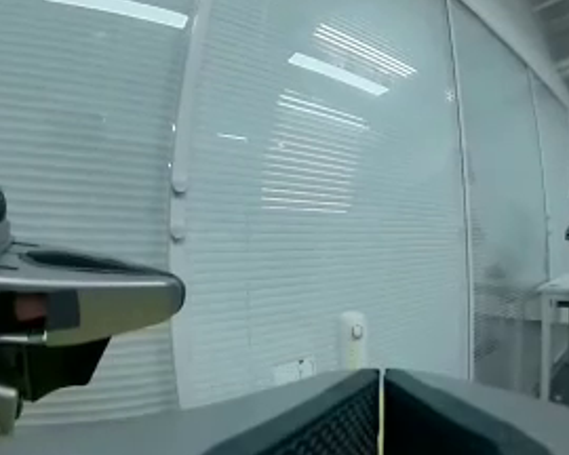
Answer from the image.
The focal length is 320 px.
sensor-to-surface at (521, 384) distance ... 134.0 centimeters
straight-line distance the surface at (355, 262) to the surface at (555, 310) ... 141.5 centimeters
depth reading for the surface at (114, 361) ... 61.6 centimeters
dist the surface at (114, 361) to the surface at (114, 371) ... 2.2 centimeters
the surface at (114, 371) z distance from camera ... 61.5 centimeters
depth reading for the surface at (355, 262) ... 88.8 centimeters
